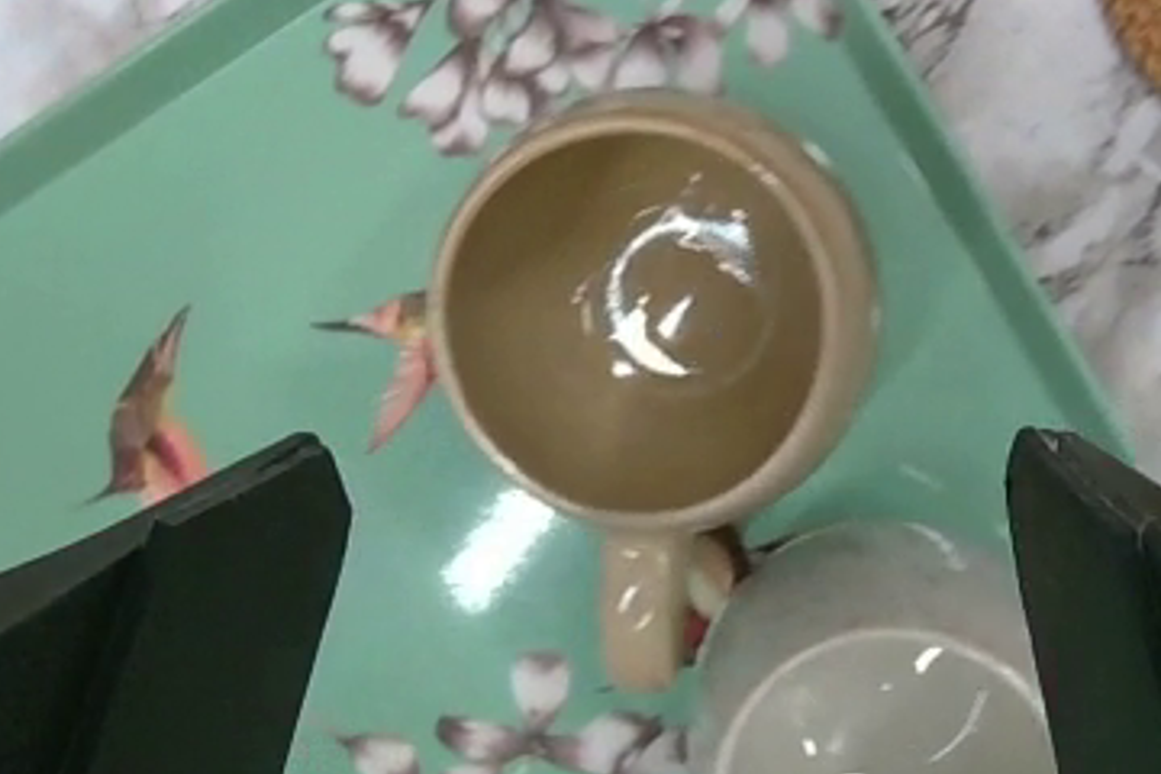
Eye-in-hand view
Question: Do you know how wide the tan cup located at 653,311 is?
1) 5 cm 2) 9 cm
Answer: 2

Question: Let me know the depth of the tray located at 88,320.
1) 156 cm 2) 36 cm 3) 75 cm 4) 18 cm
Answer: 2

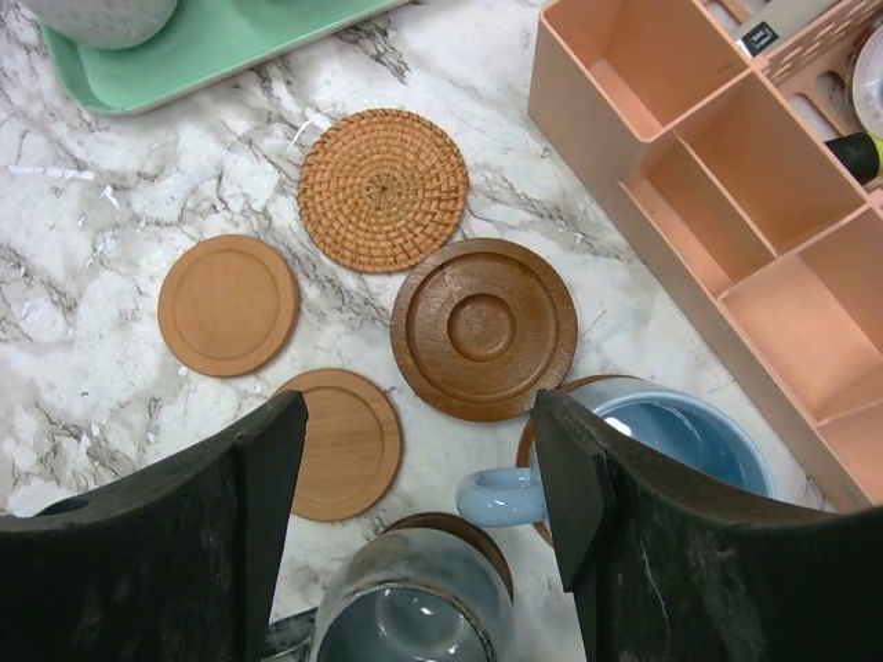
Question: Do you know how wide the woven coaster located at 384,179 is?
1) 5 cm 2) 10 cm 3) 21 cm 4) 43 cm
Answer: 2

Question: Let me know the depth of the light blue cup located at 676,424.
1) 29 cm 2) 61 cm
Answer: 1

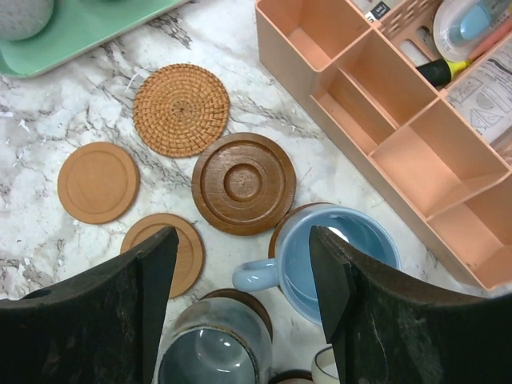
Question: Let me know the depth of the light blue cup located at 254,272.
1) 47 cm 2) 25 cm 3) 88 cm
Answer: 2

